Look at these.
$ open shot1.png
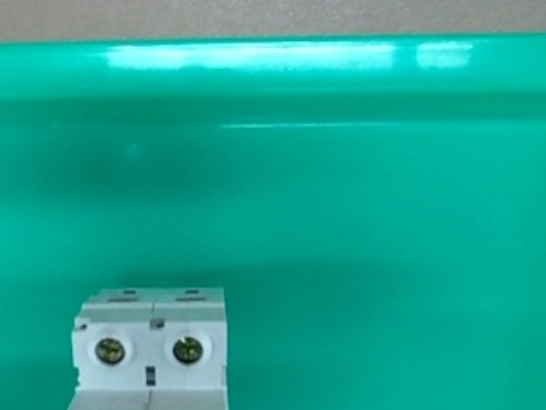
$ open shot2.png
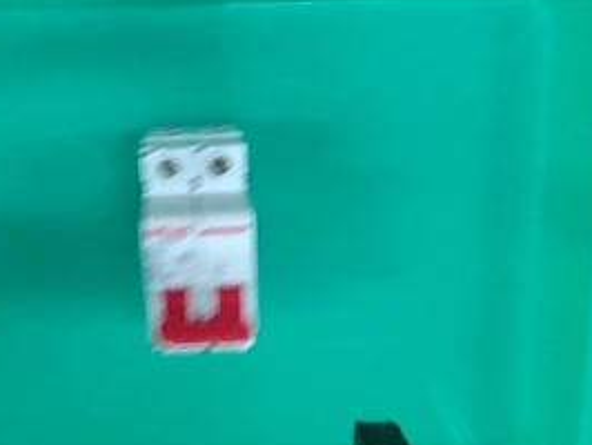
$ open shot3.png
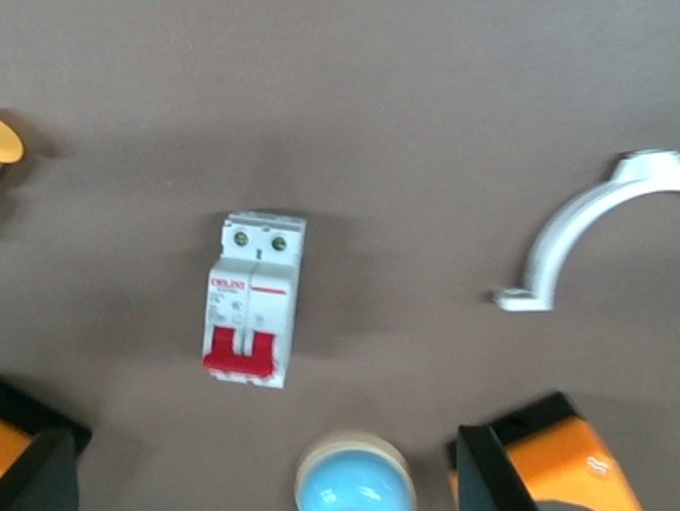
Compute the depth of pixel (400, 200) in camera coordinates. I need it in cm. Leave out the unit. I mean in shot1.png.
21

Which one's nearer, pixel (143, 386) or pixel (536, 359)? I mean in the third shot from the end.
pixel (143, 386)

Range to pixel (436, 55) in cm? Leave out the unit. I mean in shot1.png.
17

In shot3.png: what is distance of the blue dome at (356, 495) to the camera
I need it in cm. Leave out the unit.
34

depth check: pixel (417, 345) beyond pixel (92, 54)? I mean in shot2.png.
Yes

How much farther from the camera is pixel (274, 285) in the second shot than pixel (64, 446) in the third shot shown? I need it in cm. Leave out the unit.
21

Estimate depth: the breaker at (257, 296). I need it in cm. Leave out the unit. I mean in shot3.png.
28

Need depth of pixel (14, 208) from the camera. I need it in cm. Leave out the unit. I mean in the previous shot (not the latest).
33

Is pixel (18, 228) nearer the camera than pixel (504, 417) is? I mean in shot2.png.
Yes

